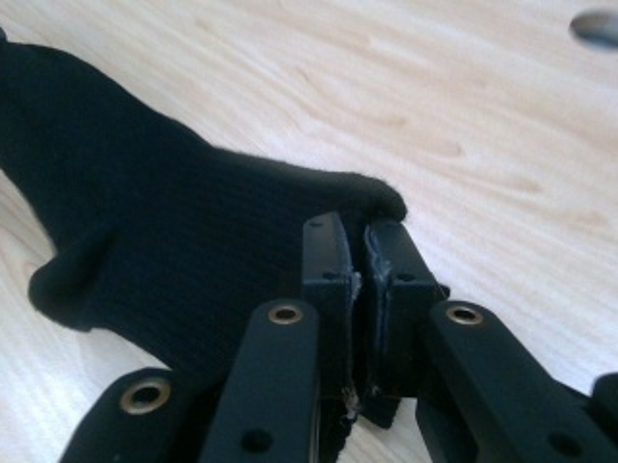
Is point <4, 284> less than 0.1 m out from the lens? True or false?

False

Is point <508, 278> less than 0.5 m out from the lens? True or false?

True

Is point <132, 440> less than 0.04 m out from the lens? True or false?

False

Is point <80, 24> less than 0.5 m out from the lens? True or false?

True

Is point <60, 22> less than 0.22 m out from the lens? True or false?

False

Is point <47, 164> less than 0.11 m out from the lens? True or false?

False

